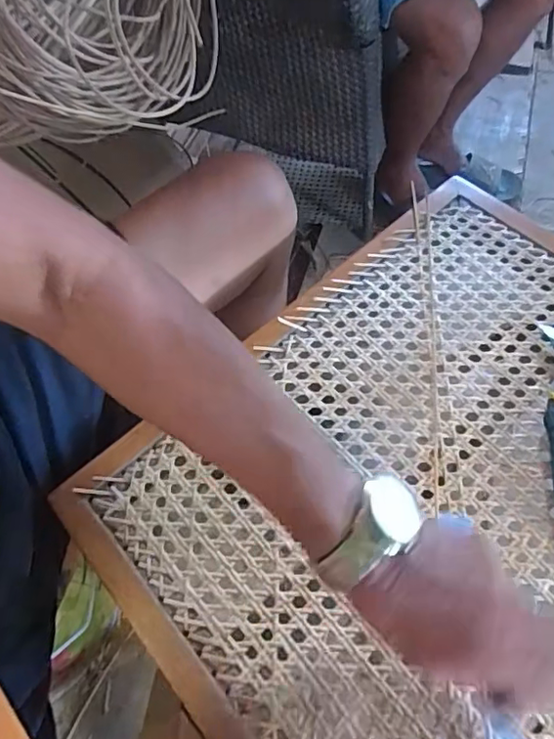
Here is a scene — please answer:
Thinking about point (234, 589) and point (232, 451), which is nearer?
point (232, 451)

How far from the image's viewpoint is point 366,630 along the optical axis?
403 millimetres

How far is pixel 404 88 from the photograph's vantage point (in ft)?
2.611

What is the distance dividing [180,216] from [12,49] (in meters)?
0.193

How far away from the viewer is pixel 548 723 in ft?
1.218

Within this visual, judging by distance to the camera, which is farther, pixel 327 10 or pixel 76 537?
pixel 327 10

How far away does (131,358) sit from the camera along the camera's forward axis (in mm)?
320

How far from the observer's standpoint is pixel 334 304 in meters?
0.517

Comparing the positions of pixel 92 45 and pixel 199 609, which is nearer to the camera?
pixel 199 609

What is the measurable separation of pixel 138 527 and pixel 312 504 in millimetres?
172

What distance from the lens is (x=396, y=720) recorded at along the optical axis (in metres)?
0.380

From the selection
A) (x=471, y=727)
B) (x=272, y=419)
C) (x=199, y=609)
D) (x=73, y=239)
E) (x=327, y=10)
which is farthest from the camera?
(x=327, y=10)

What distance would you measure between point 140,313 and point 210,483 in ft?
0.632

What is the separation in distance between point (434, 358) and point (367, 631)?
0.711 feet

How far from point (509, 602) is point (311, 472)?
0.127m

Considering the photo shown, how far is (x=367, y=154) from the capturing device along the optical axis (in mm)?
918

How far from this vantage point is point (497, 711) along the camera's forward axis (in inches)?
14.81

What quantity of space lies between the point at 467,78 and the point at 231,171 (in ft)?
2.121

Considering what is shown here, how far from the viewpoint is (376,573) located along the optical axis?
33.6cm

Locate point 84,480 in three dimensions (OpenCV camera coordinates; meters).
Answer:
(-0.150, 0.083, 0.462)

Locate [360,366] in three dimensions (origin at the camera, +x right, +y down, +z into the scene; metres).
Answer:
(0.074, -0.006, 0.489)

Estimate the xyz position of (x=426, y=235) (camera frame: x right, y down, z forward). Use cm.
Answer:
(15.1, -13.7, 54.2)

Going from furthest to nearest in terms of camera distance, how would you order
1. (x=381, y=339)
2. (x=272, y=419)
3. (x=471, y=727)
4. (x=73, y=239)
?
(x=381, y=339) > (x=471, y=727) > (x=272, y=419) > (x=73, y=239)
